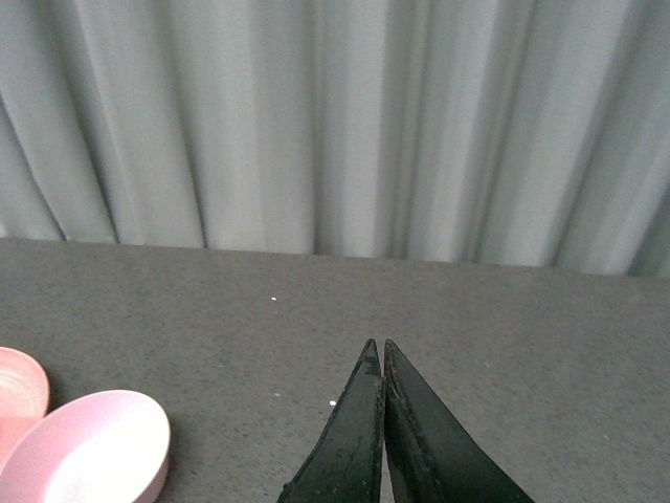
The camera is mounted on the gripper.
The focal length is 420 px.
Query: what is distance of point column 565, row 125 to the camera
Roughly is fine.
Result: The depth is 0.54 meters.
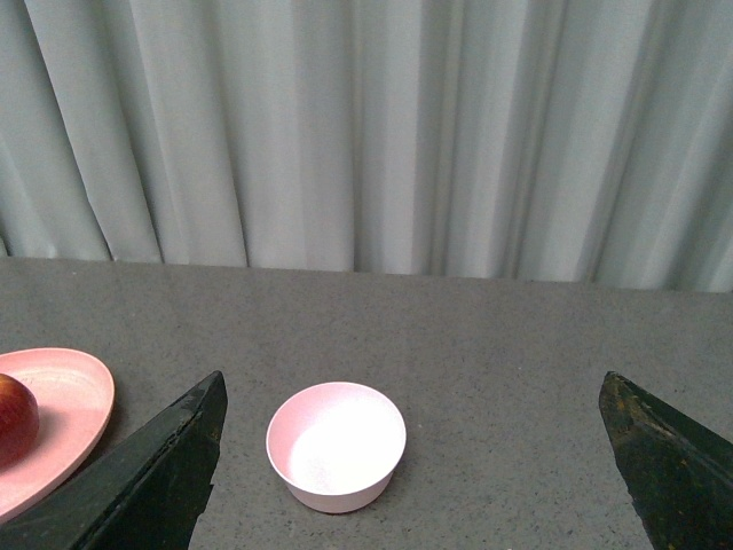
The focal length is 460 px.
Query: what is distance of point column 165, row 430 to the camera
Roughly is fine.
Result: The depth is 0.08 meters.
